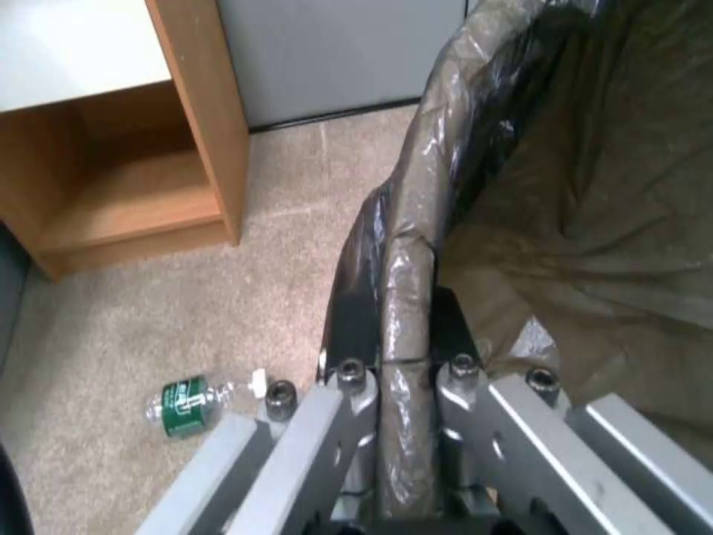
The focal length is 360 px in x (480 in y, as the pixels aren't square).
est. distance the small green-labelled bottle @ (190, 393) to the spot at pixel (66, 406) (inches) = 10.2
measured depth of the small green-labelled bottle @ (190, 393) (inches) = 21.6
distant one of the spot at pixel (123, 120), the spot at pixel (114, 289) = spot at pixel (123, 120)
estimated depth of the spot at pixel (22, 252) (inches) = 30.2
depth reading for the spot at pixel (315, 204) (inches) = 32.1
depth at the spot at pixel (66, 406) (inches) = 24.3
